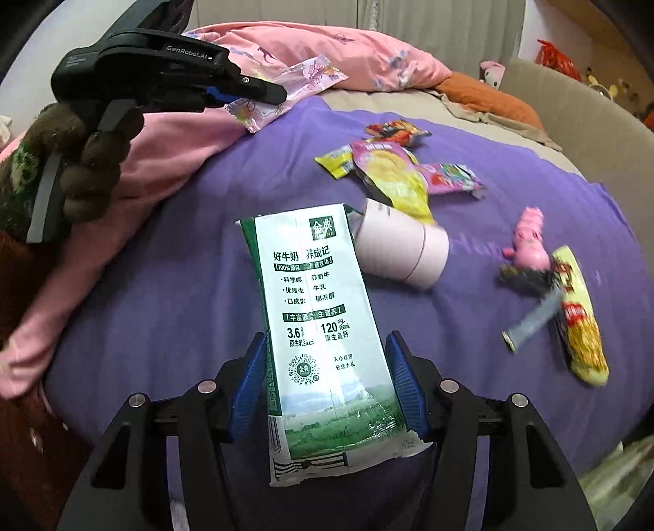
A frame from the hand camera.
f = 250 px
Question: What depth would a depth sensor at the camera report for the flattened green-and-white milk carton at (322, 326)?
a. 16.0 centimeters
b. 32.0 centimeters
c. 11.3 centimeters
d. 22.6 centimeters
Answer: c

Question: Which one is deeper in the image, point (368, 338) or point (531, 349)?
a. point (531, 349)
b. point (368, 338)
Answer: a

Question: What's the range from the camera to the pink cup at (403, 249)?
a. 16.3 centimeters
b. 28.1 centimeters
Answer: a

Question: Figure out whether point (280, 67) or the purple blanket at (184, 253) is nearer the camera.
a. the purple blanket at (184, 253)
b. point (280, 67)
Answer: a

